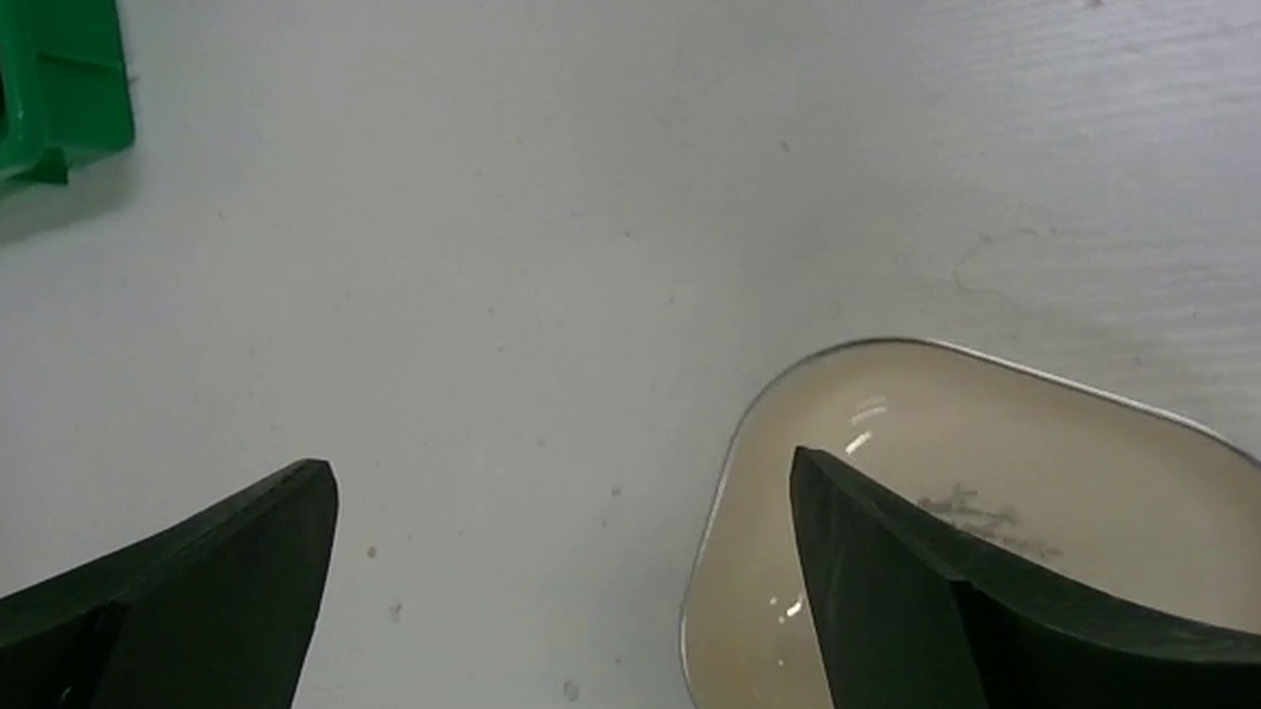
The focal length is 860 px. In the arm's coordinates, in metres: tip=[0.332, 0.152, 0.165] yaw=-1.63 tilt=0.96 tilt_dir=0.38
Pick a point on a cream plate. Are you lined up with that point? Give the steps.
Cream plate: at (1119, 496)
Going straight down, the gripper lands at: (766, 417)
Offset right in the image: about 0.085 m
Offset up in the image: about -0.020 m
Image right, in the arm's axes = (cos(yaw), sin(yaw)) = (cos(-1.63), sin(-1.63)) = (-0.059, -0.998)
Image up, in the arm's axes = (-sin(yaw), cos(yaw)) = (0.998, -0.059)
Move = offset right * image right + offset up * image up = 0.085 * (-0.059, -0.998) + (-0.020) * (0.998, -0.059) = (-0.025, -0.084) m
New position = tip + move = (0.332, 0.152) + (-0.025, -0.084) = (0.307, 0.068) m
Distance to move = sqrt((-0.025)^2 + (-0.084)^2) = 0.088 m
Lined up (within 0.02 m)? 0.088 >= 0.02, so no
